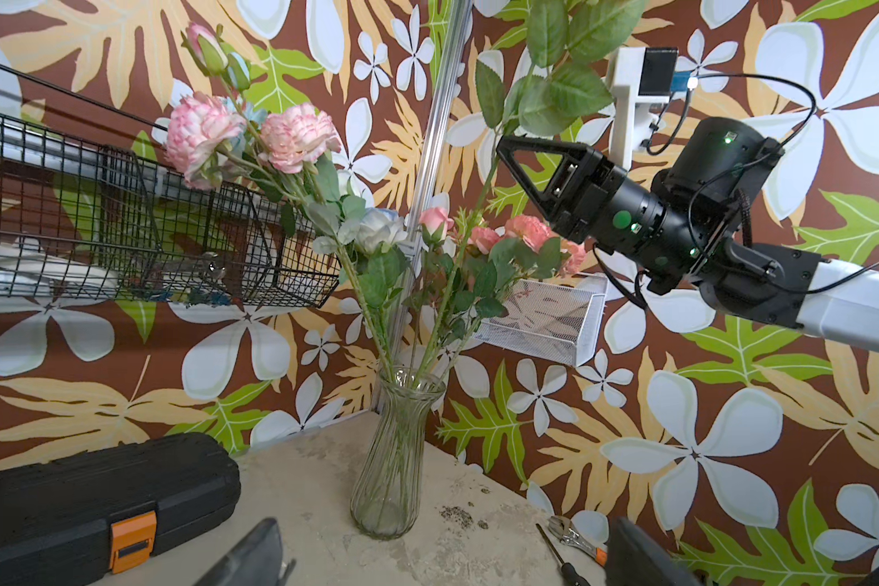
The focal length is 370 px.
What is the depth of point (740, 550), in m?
0.600
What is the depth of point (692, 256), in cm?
33.4
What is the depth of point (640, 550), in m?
0.082
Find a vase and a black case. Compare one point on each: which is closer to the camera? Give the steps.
Vase: at (386, 496), depth: about 52.9 cm
Black case: at (15, 529), depth: about 33.5 cm
Compare the depths: 33.5 < 52.9
Answer: black case
